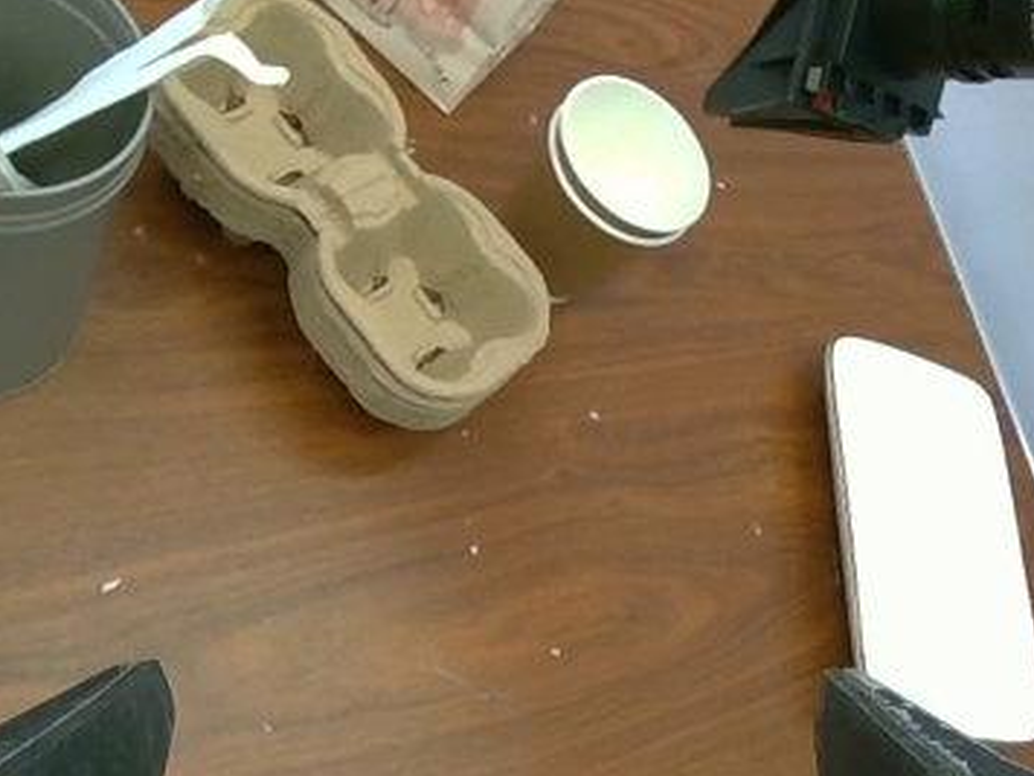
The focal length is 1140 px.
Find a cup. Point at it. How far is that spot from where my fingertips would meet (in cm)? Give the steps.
Where the fingertips would meet: at (487, 699), depth ≈ 14.8 cm
Cup: at (620, 184), depth ≈ 55.2 cm
Forward = object depth − fingertip depth = 55.2 − 14.8 = 40.4 cm
Right of the fingertips ≈ 4.2 cm
Down from the fingertips ≈ -18.4 cm
Total distance = √(forward² + right² + down²) = √(40.4² + 4.2² + (-18.4)²) = 44.6 cm
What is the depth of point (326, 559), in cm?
52.3
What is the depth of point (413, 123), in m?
0.637
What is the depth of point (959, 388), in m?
0.760
